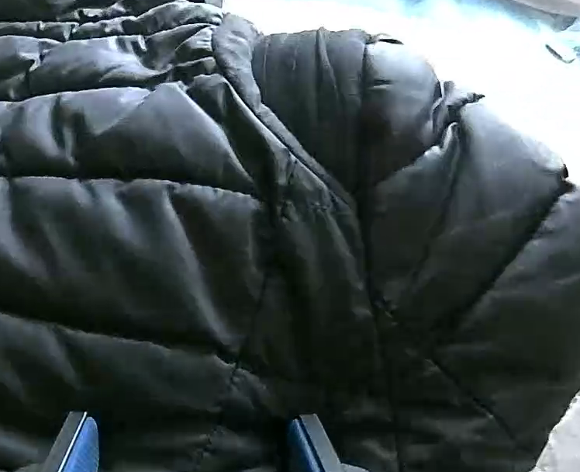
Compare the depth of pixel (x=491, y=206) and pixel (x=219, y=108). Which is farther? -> I think pixel (x=219, y=108).
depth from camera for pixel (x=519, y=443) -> About 4.3 inches from the camera.
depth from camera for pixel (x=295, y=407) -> About 4.5 inches from the camera.
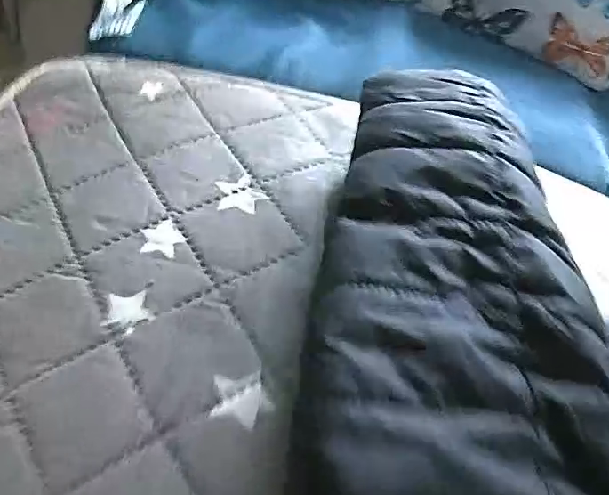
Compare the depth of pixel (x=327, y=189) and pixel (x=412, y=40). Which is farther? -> I think pixel (x=412, y=40).
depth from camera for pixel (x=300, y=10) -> About 49.7 inches from the camera.
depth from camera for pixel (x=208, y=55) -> About 41.0 inches from the camera.
